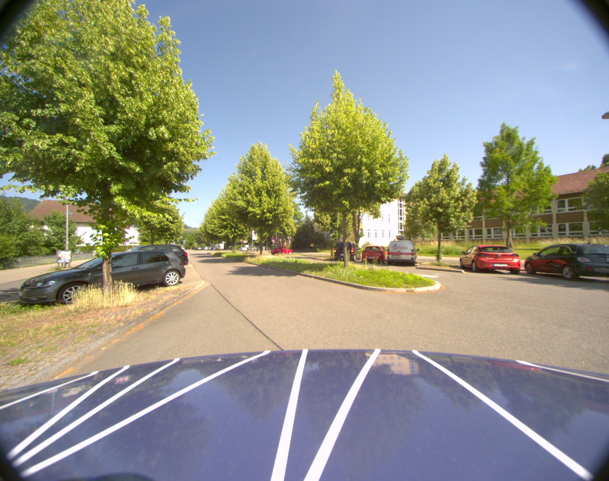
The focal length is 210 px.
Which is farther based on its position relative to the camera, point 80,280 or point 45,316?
point 80,280

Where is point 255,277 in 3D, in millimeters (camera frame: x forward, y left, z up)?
(10860, 2523, -1748)

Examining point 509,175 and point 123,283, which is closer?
point 123,283

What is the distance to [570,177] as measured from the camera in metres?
38.6

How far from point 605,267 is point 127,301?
15278 mm

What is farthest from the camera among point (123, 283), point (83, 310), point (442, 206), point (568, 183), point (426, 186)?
point (568, 183)

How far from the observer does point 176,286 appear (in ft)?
27.4

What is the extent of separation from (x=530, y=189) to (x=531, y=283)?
2489 centimetres

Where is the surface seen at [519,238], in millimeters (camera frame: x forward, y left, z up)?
(35897, -35828, 766)

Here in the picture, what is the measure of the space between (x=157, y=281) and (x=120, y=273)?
116 centimetres

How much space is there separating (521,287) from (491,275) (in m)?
3.53

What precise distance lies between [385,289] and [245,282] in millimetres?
5779

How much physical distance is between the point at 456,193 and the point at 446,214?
48.1 inches

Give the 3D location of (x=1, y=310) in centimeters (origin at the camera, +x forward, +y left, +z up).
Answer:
(573, 817, -181)

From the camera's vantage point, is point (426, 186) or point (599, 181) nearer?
point (426, 186)

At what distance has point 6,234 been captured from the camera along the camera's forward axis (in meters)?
16.5

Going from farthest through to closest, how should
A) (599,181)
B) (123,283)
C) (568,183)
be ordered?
(568,183)
(599,181)
(123,283)

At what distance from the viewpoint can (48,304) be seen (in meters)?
5.64

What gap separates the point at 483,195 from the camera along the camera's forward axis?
80.5 ft

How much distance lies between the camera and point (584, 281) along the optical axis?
30.2 ft

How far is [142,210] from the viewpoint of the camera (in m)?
5.87

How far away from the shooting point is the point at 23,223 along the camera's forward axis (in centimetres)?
1671

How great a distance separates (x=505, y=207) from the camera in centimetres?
2174
